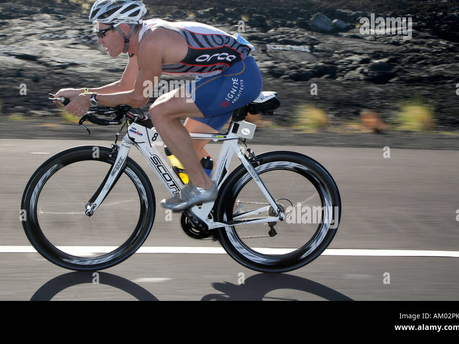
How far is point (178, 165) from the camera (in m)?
3.95
